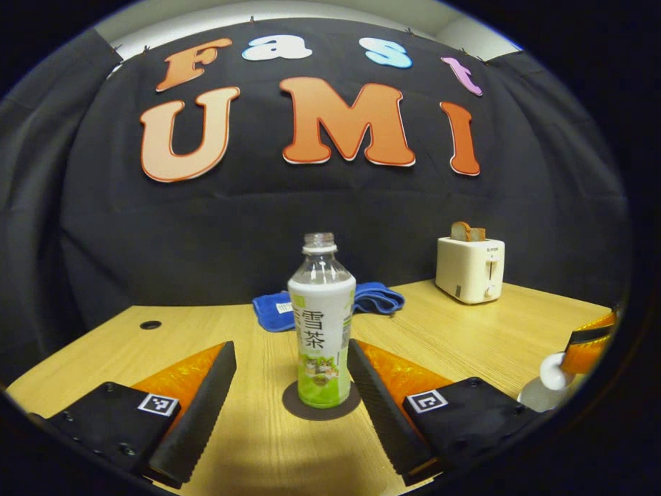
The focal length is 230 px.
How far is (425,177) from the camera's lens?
0.58 m

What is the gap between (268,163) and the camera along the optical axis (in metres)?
0.48

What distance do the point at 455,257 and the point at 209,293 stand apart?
25.02 inches

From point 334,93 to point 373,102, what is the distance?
113 mm

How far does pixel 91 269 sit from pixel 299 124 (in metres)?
0.74

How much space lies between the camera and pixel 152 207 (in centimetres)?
43.1

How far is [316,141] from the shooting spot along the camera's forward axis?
492 mm

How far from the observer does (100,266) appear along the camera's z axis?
39.3cm

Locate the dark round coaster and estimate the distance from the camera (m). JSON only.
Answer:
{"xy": [293, 410], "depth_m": 0.190}

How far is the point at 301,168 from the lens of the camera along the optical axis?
0.50 m

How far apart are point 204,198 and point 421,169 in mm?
576

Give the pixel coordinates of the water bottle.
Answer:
[321, 323]

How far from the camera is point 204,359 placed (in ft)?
0.35

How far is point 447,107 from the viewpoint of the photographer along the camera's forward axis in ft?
1.87

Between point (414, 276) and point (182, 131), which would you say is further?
point (414, 276)

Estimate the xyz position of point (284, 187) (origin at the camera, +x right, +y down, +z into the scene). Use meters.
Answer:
(-0.101, -0.158, 0.500)

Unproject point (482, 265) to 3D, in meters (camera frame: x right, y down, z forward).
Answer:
(0.361, 0.044, 0.448)

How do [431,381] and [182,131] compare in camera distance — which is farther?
[182,131]

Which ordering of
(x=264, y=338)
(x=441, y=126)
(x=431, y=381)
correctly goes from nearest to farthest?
(x=431, y=381) < (x=264, y=338) < (x=441, y=126)
